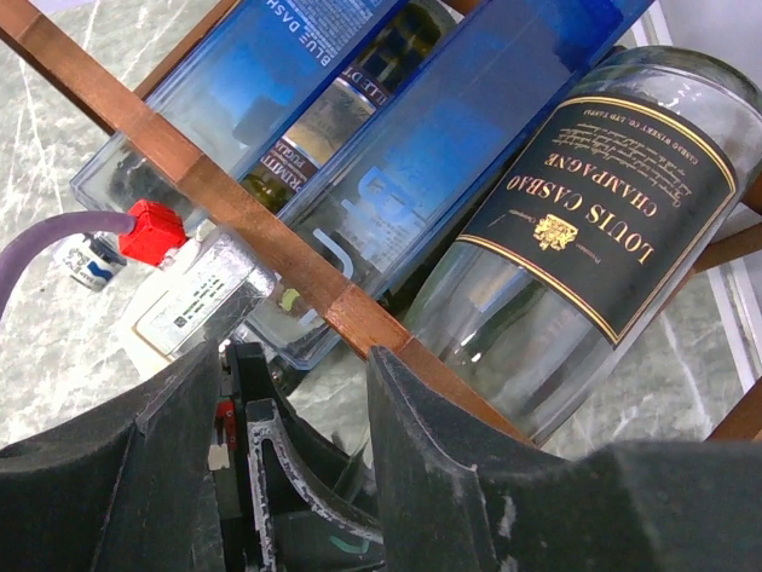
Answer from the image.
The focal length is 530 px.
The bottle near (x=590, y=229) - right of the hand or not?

yes

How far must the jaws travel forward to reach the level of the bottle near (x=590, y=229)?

2.4 in

